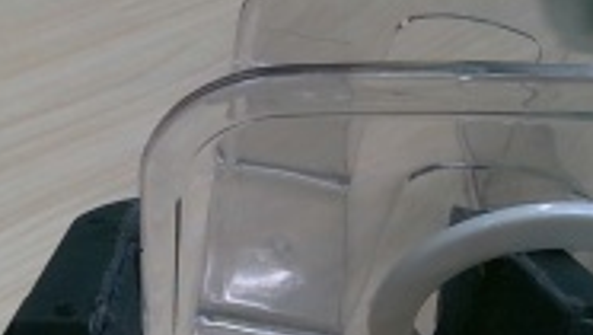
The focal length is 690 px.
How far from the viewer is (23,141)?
10.93 inches

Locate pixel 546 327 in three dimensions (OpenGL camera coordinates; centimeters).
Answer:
(2.6, -1.7, -7.5)

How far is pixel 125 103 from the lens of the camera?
1.008ft

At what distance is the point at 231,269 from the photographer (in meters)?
0.238

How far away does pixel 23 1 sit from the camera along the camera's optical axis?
1.204 ft

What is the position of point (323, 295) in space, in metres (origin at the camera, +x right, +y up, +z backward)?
(0.009, -0.044, -0.236)

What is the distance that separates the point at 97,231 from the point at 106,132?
0.209 metres

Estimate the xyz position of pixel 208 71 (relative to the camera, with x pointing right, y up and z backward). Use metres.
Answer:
(-0.043, 0.046, -0.337)

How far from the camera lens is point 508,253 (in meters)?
0.084

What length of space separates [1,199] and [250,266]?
0.320 feet

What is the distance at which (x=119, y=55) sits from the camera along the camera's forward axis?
337 millimetres

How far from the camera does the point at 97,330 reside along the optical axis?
0.230 ft

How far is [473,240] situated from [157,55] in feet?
0.920

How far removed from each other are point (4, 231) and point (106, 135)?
0.066 meters

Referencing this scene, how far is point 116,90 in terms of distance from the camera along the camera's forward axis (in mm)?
315

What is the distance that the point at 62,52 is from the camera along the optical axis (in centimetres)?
33.2
